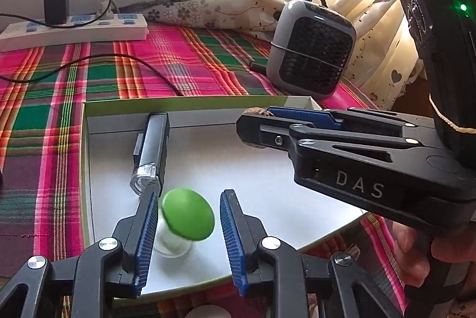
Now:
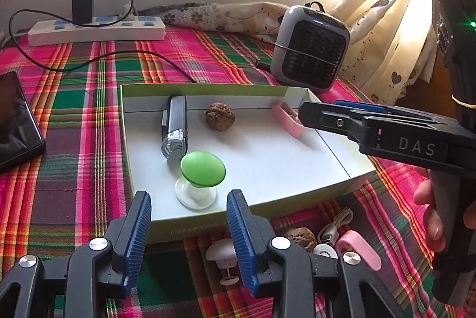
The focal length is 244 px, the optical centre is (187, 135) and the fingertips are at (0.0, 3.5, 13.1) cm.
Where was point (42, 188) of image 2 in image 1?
out of view
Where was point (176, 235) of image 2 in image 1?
[151, 295]
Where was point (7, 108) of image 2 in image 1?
out of view
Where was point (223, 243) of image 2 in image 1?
[205, 311]
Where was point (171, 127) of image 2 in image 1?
[143, 159]
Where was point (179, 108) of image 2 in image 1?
[157, 132]
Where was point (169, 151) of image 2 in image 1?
[140, 188]
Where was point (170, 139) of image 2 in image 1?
[140, 175]
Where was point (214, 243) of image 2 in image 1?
[195, 310]
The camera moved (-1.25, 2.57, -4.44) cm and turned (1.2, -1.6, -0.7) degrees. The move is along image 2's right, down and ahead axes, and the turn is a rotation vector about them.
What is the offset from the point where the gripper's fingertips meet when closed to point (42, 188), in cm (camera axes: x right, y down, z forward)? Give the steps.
Same point in image 1: out of view, so can't triangulate
Depth by eye ≈ 16.8 cm
Right of the camera ≈ -11.8 cm
Down from the camera ≈ 4.2 cm
From the fingertips = (right, down, depth) - fingertips = (-11.8, 4.2, 16.8) - (0.0, 3.5, 13.1) = (-11.8, 0.7, 3.7) cm
Would the fingertips close on that exact spot? no
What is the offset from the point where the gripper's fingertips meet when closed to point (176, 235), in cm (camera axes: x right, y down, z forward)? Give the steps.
Same point in image 1: (151, 295)
Lens distortion: too large to triangulate
Depth by eye ≈ 15.1 cm
Right of the camera ≈ -0.8 cm
Down from the camera ≈ 6.6 cm
From the fingertips = (right, down, depth) - fingertips = (-0.8, 6.6, 15.1) - (0.0, 3.5, 13.1) = (-0.8, 3.1, 2.0) cm
Would the fingertips close on that exact spot? no
